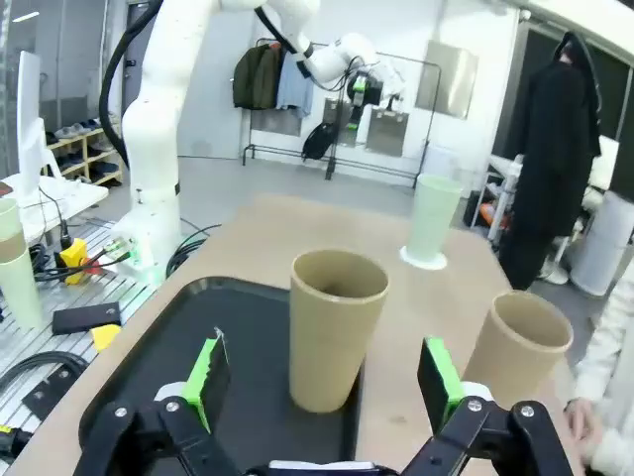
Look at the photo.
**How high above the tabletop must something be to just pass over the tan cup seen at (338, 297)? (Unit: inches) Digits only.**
6.2

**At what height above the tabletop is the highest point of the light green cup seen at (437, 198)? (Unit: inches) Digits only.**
6.2

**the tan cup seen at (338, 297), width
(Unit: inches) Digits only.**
2.8

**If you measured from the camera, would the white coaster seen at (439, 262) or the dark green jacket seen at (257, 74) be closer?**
white coaster

